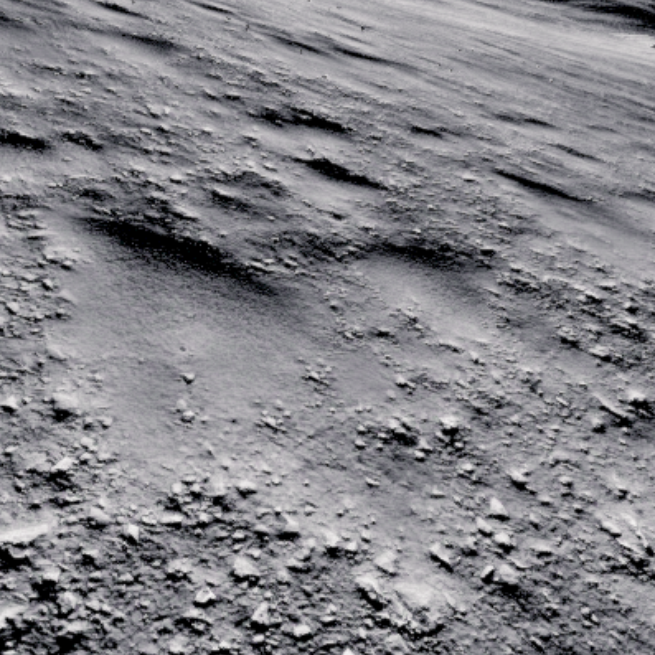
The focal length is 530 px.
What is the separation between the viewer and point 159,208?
3.05m

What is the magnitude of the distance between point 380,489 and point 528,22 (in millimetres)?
67097

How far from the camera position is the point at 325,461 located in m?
2.04

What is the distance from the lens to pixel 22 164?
2950 millimetres

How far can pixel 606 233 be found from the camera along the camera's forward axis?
502 cm

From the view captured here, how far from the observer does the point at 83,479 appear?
1.64 meters

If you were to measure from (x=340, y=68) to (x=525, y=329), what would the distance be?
5.13m

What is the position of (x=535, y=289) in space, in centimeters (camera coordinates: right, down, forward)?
(137, -25, 376)

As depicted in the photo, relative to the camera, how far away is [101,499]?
1615 millimetres

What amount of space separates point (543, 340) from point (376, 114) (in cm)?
357

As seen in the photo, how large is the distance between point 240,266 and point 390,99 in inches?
177

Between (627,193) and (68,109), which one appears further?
(627,193)

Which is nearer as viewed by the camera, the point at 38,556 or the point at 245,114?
the point at 38,556

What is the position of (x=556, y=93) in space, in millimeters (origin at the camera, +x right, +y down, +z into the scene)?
(4010, -4165, 10134)

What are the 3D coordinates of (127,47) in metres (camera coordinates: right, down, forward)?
(-2.02, -2.80, 5.17)

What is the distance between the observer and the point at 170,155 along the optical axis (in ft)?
11.9

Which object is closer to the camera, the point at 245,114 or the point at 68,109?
the point at 68,109

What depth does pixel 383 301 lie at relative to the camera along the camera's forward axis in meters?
3.06

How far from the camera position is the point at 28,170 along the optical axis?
2921 mm

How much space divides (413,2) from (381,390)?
155 ft

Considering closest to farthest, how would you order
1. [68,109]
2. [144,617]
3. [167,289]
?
1. [144,617]
2. [167,289]
3. [68,109]

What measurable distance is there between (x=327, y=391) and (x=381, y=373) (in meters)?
0.34

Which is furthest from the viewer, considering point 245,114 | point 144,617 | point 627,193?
point 627,193
